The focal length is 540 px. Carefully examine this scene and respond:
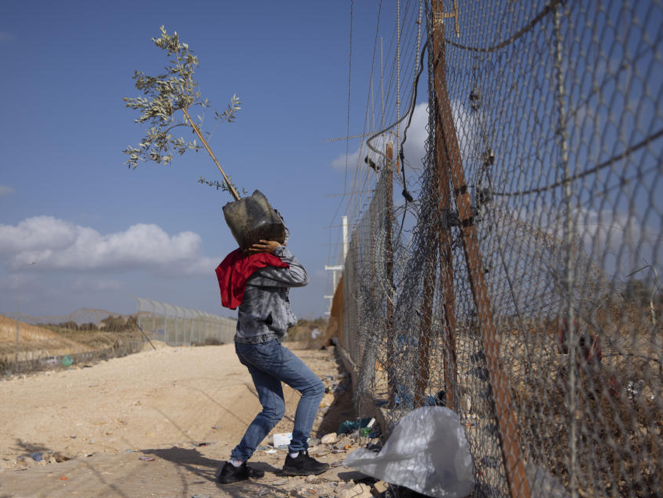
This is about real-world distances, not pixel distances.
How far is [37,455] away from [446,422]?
4.68 meters

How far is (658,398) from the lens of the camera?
1292mm

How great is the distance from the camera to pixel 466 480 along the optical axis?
2.16 meters

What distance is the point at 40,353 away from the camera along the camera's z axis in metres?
12.8

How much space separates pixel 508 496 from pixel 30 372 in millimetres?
12546

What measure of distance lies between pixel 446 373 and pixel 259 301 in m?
1.36

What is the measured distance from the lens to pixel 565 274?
1502 mm

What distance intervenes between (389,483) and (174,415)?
17.5 ft

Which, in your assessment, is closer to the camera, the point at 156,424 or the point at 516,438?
the point at 516,438

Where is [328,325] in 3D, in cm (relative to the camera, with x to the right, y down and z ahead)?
(-8, 199, 1407)

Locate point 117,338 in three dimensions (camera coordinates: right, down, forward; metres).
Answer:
(-6.28, 2.61, 15.78)

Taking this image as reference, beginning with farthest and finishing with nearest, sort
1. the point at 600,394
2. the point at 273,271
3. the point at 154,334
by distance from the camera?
the point at 154,334
the point at 273,271
the point at 600,394

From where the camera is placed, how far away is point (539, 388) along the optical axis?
1.96 meters

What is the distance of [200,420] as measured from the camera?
22.3 ft

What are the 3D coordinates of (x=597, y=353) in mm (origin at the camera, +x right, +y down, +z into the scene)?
(763, 300, 1576)

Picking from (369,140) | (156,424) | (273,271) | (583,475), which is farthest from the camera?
(156,424)

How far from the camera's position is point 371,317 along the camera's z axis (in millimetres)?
4634

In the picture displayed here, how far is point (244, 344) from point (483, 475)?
1.71 meters

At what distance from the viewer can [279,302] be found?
3464mm

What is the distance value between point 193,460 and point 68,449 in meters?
2.22

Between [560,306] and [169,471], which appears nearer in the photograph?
[560,306]

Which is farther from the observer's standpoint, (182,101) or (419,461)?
(182,101)

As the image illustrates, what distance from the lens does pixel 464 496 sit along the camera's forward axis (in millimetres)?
2153
